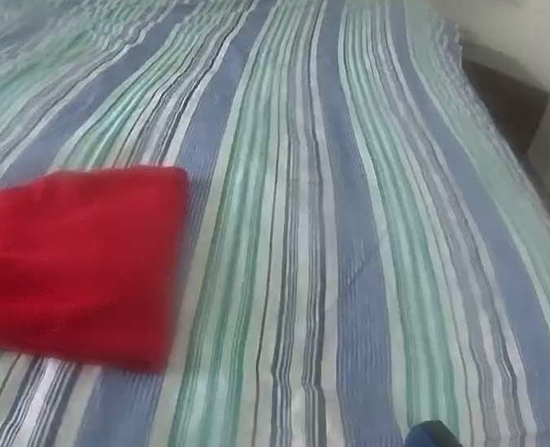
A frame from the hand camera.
Question: Give me the range from the camera to the spot at 198,309.
[1] 20.2 centimeters
[2] 93.5 centimeters
[3] 43.4 centimeters
Answer: [3]

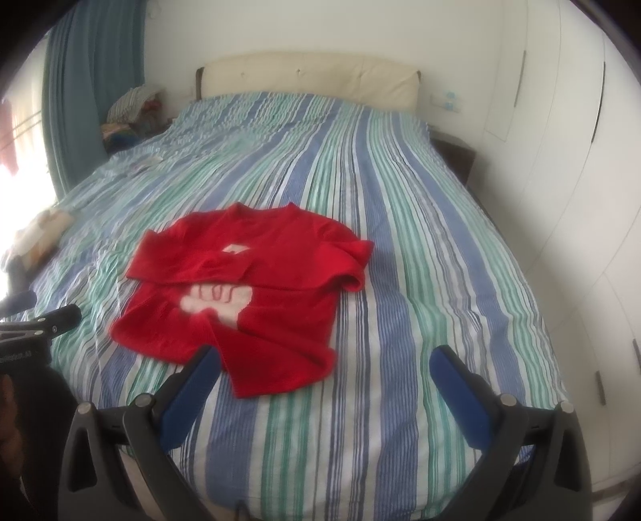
Question: Give me the range from the camera to the spot at 164,151.
[1] 145.0 centimeters
[2] 228.5 centimeters
[3] 58.4 centimeters
[4] 92.0 centimeters
Answer: [4]

